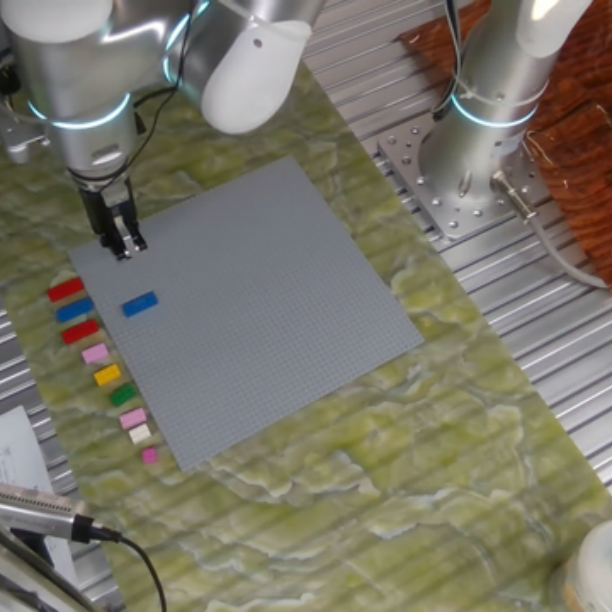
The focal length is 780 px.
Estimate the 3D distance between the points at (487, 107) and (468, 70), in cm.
5.7
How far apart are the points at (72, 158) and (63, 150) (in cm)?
1.3
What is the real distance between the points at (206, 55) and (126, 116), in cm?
15.0
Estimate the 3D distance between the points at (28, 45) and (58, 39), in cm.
3.1
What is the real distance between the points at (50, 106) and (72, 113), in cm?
2.1
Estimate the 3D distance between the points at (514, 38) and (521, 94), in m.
0.099
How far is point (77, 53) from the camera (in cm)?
68.8
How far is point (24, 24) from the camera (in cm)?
65.7
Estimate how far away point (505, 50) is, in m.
0.971
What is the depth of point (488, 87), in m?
1.029
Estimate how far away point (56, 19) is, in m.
0.651
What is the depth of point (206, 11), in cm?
70.5
